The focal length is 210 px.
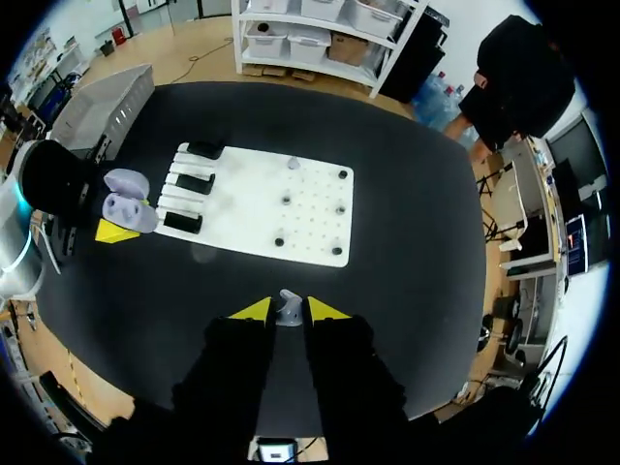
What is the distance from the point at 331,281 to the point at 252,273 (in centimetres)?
11.1

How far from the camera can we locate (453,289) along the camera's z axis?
0.301 metres

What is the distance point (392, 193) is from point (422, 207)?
71 millimetres

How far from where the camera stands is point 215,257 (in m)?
0.267

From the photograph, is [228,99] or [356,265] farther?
[228,99]

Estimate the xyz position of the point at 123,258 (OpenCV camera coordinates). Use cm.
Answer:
(-28.4, 5.2, 24.2)

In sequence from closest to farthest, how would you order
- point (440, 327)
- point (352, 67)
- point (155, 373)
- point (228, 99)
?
point (155, 373) → point (440, 327) → point (228, 99) → point (352, 67)

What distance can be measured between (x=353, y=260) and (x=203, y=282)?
21.6 centimetres

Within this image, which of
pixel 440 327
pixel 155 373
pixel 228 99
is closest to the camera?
pixel 155 373

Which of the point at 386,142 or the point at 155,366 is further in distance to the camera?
the point at 386,142

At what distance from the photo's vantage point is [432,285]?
0.297 meters

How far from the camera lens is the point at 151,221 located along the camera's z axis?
0.132m

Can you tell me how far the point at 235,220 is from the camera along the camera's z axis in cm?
27.6

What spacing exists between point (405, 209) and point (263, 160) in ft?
0.823

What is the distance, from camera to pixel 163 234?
0.261m

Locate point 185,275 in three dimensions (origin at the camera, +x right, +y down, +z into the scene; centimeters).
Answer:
(-15.9, 7.0, 25.5)

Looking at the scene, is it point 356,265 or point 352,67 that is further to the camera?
point 352,67

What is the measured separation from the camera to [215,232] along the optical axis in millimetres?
268

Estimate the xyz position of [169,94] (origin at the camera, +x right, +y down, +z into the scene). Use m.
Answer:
(-0.292, -0.300, 0.325)

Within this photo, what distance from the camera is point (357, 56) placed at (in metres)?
1.174

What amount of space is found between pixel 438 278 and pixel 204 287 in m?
0.388

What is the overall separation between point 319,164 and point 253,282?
20.3cm

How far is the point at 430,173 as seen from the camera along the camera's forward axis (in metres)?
0.352
